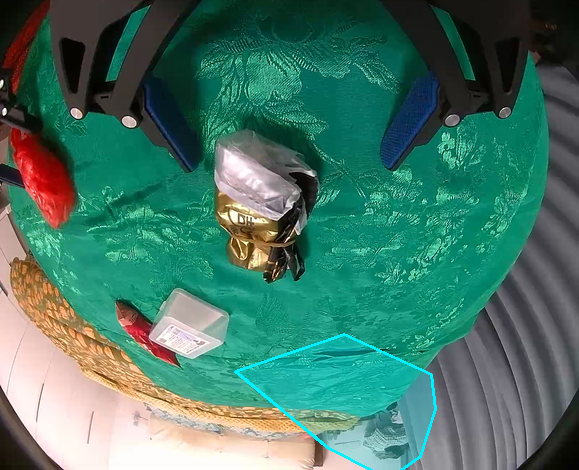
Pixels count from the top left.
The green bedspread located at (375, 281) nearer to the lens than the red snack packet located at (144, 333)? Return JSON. {"result": true}
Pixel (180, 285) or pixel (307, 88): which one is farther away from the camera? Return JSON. {"result": "pixel (180, 285)"}
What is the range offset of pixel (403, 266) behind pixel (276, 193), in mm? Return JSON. {"result_mm": 69}
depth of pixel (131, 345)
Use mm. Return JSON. {"result_mm": 295}
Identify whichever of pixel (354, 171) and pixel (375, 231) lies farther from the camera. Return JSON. {"result": "pixel (375, 231)"}
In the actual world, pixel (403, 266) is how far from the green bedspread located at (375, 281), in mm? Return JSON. {"result_mm": 26}
